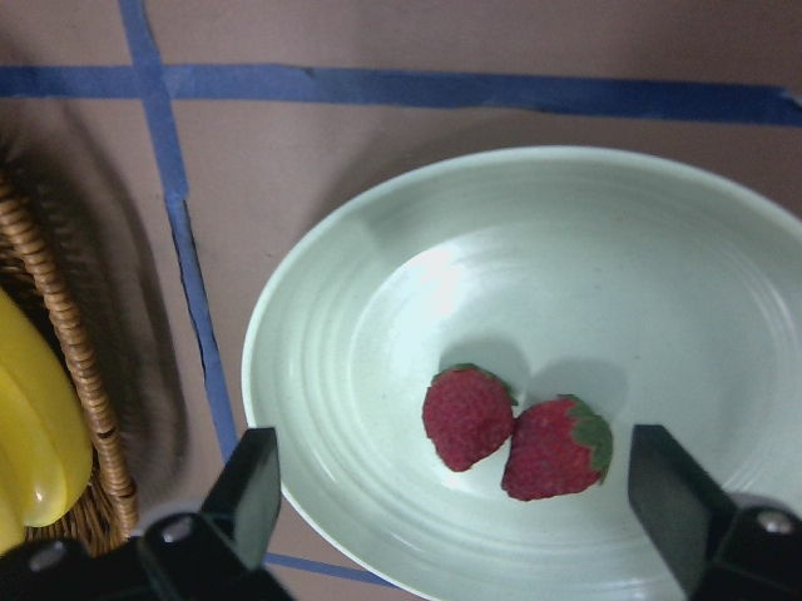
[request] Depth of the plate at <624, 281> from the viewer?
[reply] 169 mm
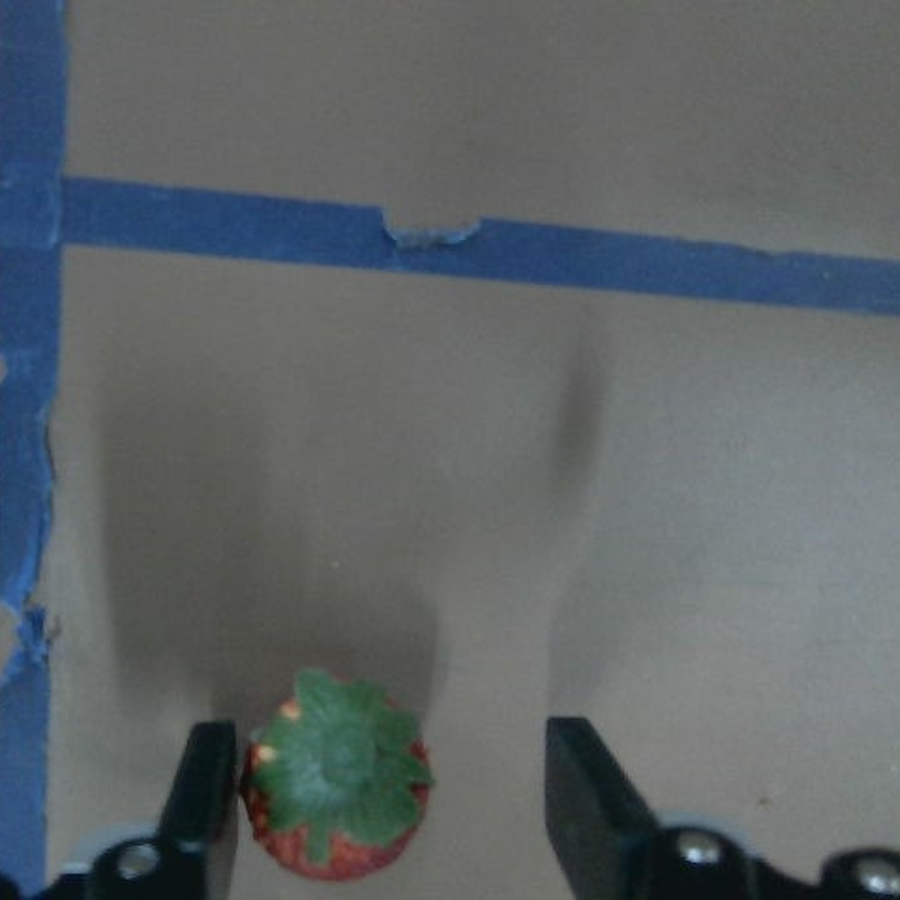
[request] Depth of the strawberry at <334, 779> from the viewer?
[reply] 129 mm
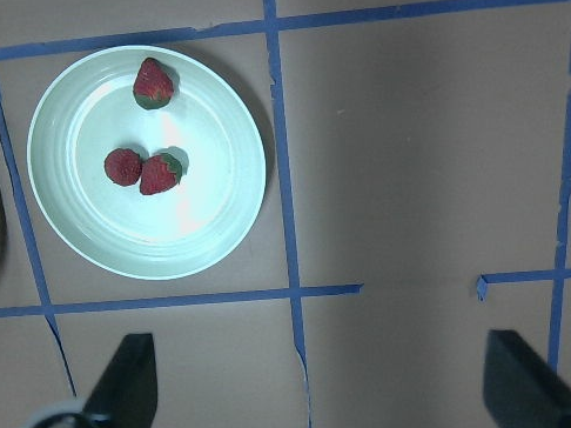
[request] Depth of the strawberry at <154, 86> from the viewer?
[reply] 420 mm
